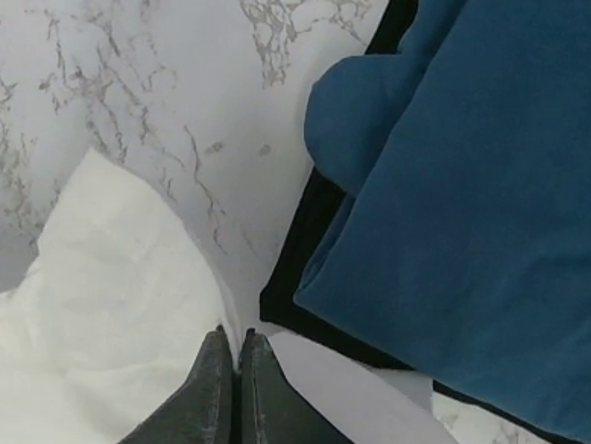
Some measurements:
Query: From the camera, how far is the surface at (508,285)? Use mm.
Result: 247
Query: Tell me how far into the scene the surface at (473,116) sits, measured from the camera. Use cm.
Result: 25.9
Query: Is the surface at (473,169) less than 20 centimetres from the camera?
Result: no
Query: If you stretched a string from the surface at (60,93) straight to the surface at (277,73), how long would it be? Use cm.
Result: 11.3
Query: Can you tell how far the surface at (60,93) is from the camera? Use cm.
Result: 30.4
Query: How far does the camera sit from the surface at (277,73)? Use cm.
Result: 31.4
